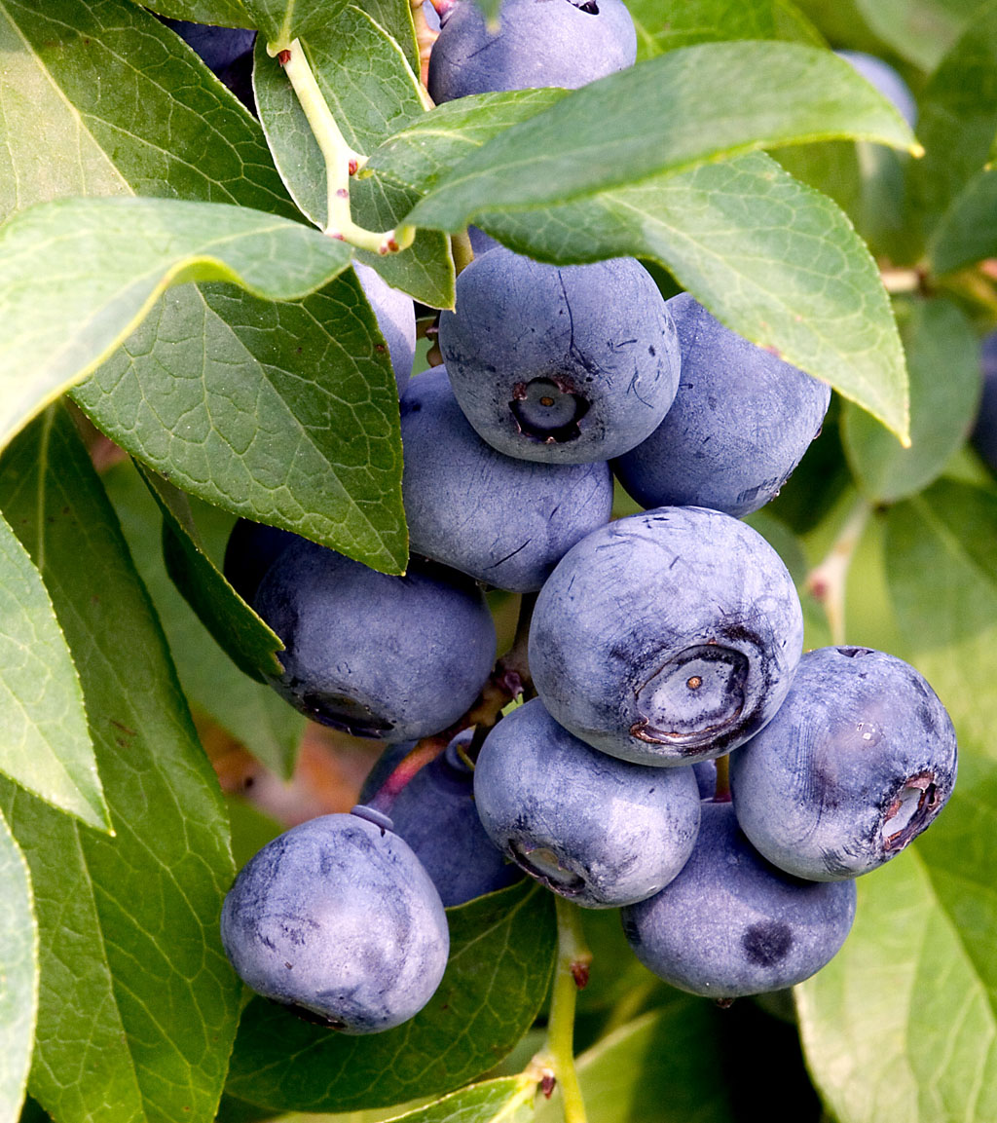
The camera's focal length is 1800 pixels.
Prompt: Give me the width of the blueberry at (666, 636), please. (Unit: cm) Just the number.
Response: 1.7

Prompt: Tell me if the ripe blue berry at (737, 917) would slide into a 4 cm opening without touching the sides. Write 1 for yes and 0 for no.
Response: 1

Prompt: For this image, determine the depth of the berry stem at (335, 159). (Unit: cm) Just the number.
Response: 11.2

